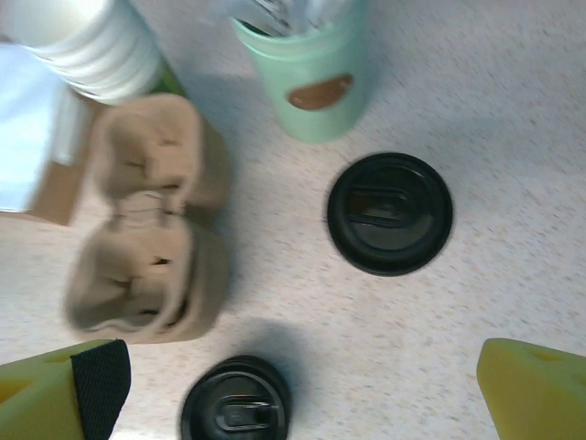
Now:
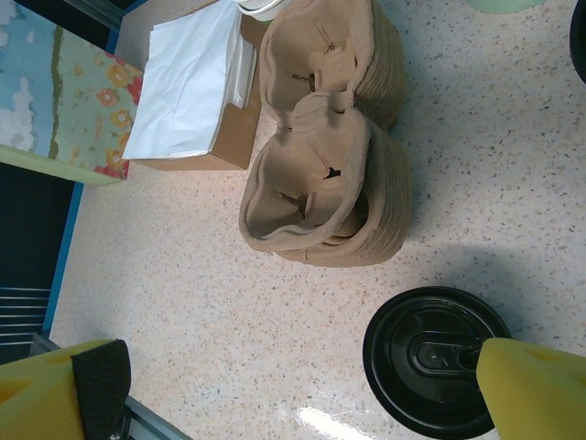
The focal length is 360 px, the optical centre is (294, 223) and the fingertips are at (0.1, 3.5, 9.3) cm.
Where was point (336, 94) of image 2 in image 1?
[167, 197]
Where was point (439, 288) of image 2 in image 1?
[241, 363]
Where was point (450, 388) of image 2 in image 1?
[247, 439]
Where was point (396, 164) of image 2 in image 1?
[215, 262]
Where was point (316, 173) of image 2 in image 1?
[144, 257]
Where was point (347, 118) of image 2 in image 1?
[176, 225]
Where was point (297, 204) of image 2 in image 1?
[124, 287]
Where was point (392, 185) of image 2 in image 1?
[211, 282]
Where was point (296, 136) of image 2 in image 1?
[127, 229]
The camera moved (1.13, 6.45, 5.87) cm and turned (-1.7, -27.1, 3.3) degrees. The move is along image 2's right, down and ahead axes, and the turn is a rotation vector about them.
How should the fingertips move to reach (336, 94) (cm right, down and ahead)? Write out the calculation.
Same point in image 1: (167, 197)
Lens distortion: small
Corrected for the turn = (167, 197) rotated by (1.7, 27.1, -3.3) degrees = (341, 190)
Disparity in y = 190 - 94 = 96 px
Pixels from centre = 190 - 223 = -33 px
Depth = (focal length × move down - pixels from centre × move ahead) / disparity = (360 × 6.45 - (-33) × 5.87) / 96 = (2322 - (-193.71)) / 96 = 2515.71 / 96 = 26.2 cm
Right of the camera = (x - centre x) × depth / focal length = (336 - 294) × 26.2 / 360 = 3.1 cm
Down from the camera = (y - centre y) × depth / focal length = (94 - 223) × 26.2 / 360 = -9.4 cm
Offset = (right, down, depth) - fingertips = (3.1, -9.4, 26.2) - (0.1, 3.5, 9.3) = (3.0, -12.9, 16.9) cm
If I closed now, would that point be between the fingertips? no
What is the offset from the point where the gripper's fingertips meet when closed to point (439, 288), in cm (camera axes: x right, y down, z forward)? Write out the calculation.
Same point in image 1: (241, 363)
Lens distortion: small
Corrected for the turn = (241, 363) rotated by (1.7, 27.1, -3.3) degrees = (424, 355)
Disparity in y = 355 - 288 = 67 px
Pixels from centre = 355 - 223 = 132 px
Depth = (focal length × move down - pixels from centre × move ahead) / disparity = (360 × 6.45 - 132 × 5.87) / 67 = (2322 - 774.84) / 67 = 1547.16 / 67 = 23.1 cm
Right of the camera = (x - centre x) × depth / focal length = (439 - 294) × 23.1 / 360 = 9.3 cm
Down from the camera = (y - centre y) × depth / focal length = (288 - 223) × 23.1 / 360 = 4.2 cm
Offset = (right, down, depth) - fingertips = (9.3, 4.2, 23.1) - (0.1, 3.5, 9.3) = (9.2, 0.7, 13.8) cm
If I closed now, would that point be between the fingertips? no
